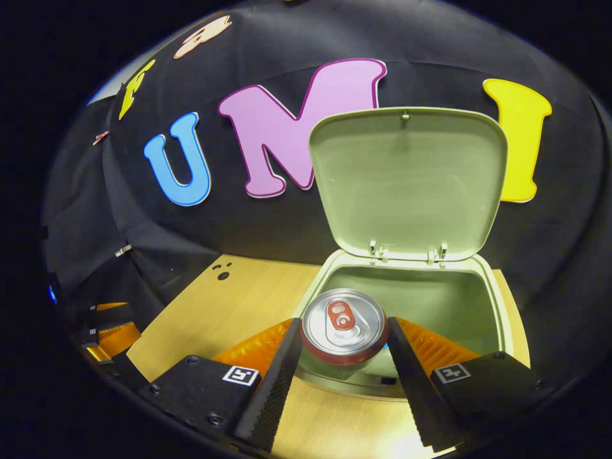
How far back from the lens is pixel column 417, row 373?
[a] 1.2 inches
[b] 2.4 inches
-> b
Is pixel column 349, row 120 nearer the camera than pixel column 354, row 196 is?
[a] No
[b] Yes
-> b
How far is pixel column 332, row 322 from me, looking through this camera?
[a] 4.6 inches
[b] 2.2 inches
[c] 3.2 inches
-> a
Distance of pixel column 221, row 280 from the lens?
[a] 14.0 inches
[b] 27.9 inches
-> b
Measure the straight-line distance from pixel column 417, row 373 to pixel column 332, row 322.
[a] 16.3 inches
[b] 2.6 inches
[c] 4.8 inches
[d] 8.8 inches
-> b
Find the distance between pixel column 485, row 302 and the camera.
[a] 10.6 inches
[b] 5.4 inches
[c] 1.4 inches
[d] 2.7 inches
-> b
